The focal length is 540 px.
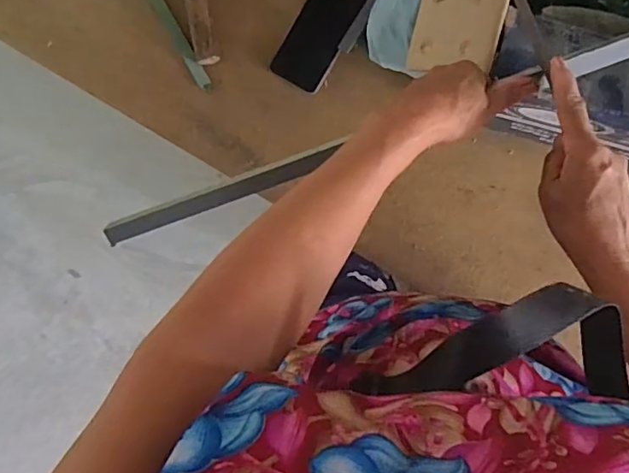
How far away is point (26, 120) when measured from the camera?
1252 millimetres

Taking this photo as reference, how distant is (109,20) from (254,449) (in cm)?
69.0

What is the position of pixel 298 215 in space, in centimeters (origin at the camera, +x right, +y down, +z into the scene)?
(-1.0, -1.5, 34.9)

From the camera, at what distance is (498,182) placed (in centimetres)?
67.5

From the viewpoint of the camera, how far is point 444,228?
69.3cm

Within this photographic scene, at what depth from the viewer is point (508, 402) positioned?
0.877 ft

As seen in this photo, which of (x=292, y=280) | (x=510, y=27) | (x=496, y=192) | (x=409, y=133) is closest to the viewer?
(x=292, y=280)

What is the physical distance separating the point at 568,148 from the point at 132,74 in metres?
0.58

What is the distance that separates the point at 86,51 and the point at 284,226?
0.56 m

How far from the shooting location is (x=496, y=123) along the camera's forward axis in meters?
0.66

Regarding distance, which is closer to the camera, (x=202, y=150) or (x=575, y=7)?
(x=575, y=7)

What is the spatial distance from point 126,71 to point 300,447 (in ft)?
2.14

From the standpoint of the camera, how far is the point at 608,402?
10.18 inches

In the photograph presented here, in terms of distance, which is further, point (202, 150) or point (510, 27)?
point (202, 150)

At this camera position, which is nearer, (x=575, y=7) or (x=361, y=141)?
(x=361, y=141)

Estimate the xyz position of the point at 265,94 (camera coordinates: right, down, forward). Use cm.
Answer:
(-6.6, -19.4, 71.7)

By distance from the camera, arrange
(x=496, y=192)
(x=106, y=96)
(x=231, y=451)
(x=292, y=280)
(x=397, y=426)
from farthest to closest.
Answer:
(x=106, y=96)
(x=496, y=192)
(x=292, y=280)
(x=397, y=426)
(x=231, y=451)

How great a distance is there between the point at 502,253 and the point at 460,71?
1.079 ft

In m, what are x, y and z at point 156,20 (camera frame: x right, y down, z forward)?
(-0.216, -0.297, 0.724)

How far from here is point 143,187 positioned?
1256mm

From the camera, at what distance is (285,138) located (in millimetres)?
707

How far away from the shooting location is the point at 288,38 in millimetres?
706

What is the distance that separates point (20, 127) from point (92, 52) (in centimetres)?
63.4
